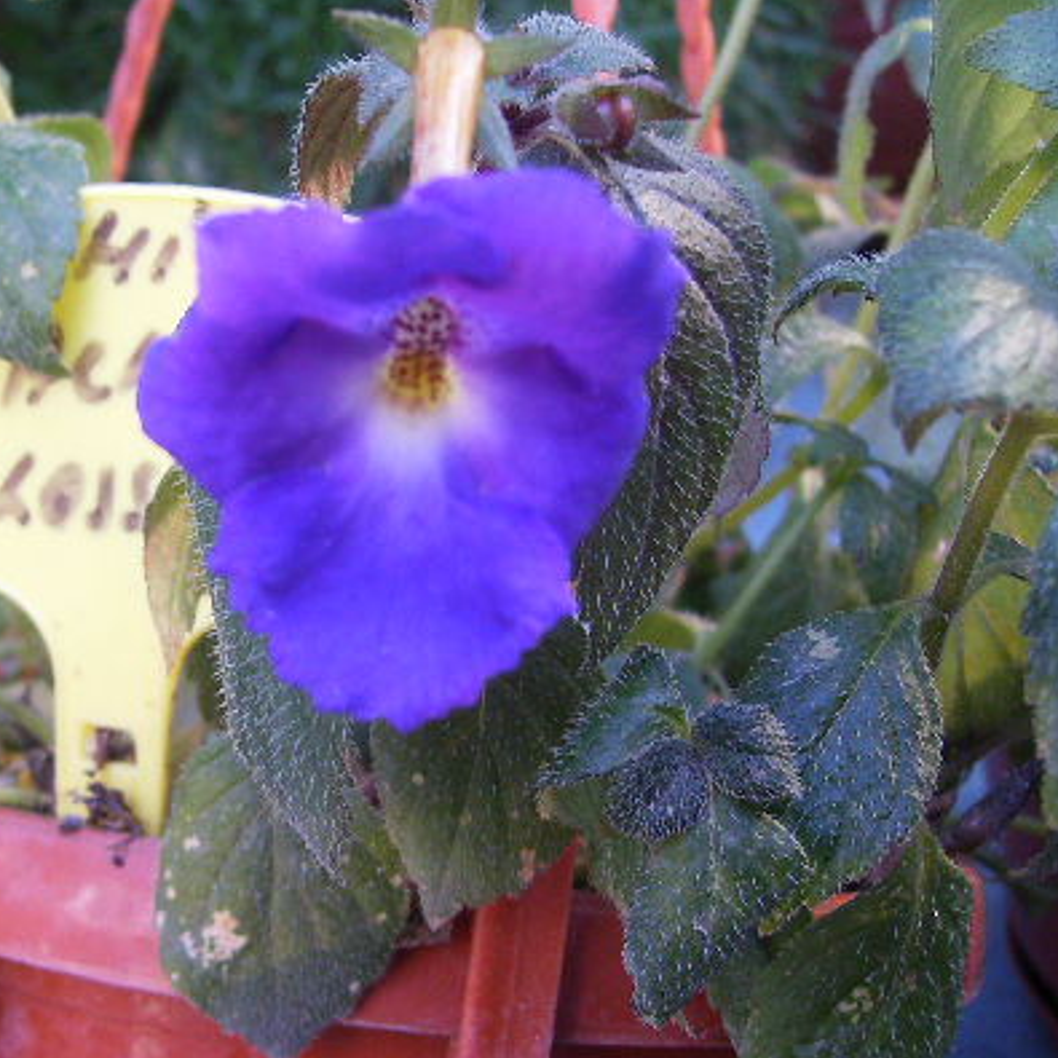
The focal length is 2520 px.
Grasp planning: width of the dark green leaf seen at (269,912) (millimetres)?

29 mm

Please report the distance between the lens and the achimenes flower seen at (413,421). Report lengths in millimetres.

231 mm

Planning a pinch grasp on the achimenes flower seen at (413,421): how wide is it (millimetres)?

50 mm

